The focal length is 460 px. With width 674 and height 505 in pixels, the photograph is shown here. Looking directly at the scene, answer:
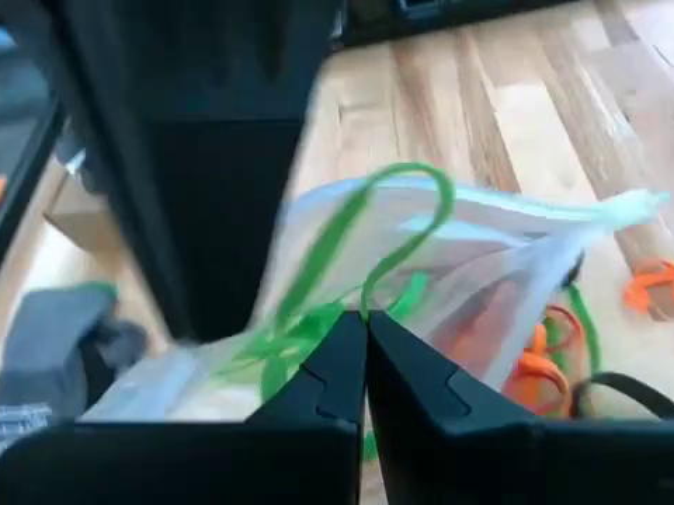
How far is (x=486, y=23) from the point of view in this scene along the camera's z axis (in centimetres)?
45.2

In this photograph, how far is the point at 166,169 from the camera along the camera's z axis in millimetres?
61

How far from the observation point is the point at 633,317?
0.27m

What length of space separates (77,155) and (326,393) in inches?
13.11

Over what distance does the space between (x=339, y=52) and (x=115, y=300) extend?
0.33 meters

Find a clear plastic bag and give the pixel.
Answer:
(506, 274)

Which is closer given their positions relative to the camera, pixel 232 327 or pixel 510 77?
pixel 232 327

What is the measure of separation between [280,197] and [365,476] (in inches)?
8.43

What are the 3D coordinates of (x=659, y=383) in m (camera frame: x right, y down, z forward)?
(0.171, 0.070, 0.243)

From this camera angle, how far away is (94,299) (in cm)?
32.9

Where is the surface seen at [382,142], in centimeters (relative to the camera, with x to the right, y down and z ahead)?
(3.8, -9.4, 38.8)

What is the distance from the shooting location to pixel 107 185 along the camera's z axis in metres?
0.07

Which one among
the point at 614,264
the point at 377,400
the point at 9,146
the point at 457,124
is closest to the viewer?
the point at 377,400

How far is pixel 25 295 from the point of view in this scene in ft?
1.11

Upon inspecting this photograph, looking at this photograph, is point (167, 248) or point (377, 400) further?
point (377, 400)

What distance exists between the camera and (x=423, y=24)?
0.46 metres

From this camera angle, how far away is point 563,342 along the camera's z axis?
0.26m
